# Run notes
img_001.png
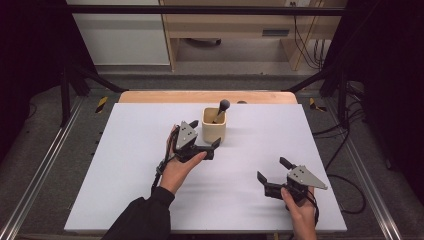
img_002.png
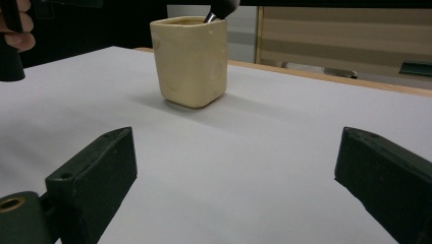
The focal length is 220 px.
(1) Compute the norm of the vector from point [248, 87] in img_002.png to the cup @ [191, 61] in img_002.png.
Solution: 0.137 m
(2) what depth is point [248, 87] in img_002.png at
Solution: 0.372 m
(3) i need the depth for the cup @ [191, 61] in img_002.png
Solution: 0.266 m
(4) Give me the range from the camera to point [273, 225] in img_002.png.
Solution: 0.158 m
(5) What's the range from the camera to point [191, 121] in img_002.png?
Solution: 0.284 m
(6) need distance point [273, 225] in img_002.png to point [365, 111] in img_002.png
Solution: 0.224 m
